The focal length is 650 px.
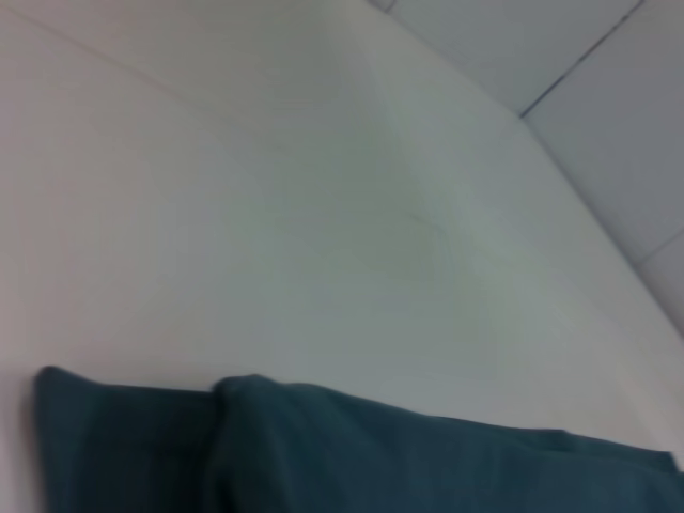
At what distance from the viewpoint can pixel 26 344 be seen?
225 mm

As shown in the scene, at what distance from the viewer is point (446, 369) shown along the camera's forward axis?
0.415 m

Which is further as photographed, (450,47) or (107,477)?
(450,47)

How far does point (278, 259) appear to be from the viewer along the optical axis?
369 millimetres

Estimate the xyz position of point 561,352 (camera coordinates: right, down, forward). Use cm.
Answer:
(19.9, 8.0, 57.6)

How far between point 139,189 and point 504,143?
2.707 feet

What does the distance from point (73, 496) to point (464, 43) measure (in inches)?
43.44

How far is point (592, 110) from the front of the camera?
1.201 metres

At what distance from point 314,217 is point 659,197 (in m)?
0.840

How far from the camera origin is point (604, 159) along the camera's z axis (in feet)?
3.809

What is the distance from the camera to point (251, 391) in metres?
0.262

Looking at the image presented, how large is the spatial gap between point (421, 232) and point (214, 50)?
0.721 ft

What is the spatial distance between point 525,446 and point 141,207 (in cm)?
25.2

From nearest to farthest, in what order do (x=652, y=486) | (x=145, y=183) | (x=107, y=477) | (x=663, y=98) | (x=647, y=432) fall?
(x=107, y=477)
(x=145, y=183)
(x=652, y=486)
(x=647, y=432)
(x=663, y=98)

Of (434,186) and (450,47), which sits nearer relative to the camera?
(434,186)

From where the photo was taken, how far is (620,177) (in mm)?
1130

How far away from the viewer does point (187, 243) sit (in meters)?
0.322

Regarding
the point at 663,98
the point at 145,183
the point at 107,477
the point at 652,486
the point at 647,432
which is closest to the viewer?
the point at 107,477

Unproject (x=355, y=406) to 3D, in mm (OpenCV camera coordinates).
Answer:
(9, 65, 289)

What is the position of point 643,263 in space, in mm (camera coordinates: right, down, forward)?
(500, 4, 1063)

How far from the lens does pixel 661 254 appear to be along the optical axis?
1.045m

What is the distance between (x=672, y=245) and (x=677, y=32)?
37.6 cm

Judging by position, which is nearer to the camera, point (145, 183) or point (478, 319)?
point (145, 183)
